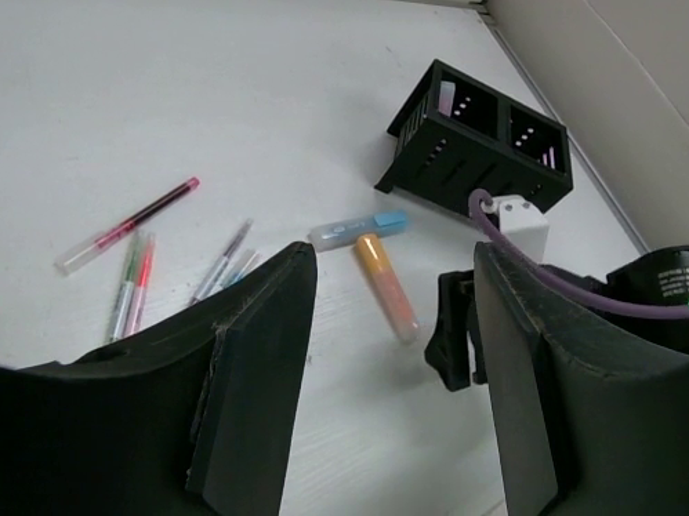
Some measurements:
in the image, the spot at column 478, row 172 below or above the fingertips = above
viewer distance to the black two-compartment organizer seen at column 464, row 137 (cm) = 56
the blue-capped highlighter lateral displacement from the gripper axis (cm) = left by 7
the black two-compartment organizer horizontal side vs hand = right
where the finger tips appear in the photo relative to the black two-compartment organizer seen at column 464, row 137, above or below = below
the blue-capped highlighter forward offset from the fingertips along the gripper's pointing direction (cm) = 24
